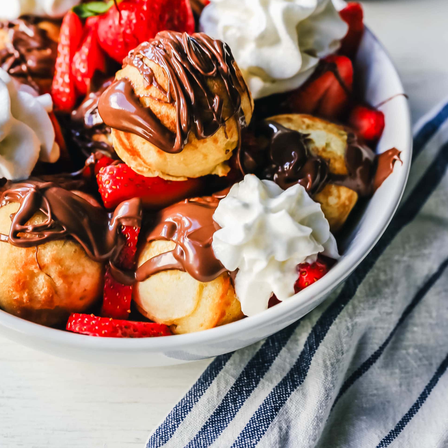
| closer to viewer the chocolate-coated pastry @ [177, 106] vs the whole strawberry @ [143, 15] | the chocolate-coated pastry |
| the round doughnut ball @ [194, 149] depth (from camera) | 27.1 centimeters |
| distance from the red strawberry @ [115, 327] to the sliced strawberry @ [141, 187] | 4.4 centimeters |
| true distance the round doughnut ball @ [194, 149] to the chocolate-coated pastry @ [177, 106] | 1.4 centimeters |
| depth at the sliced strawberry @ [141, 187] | 28.6 centimeters |
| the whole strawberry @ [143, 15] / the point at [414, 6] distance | 15.5 centimeters |
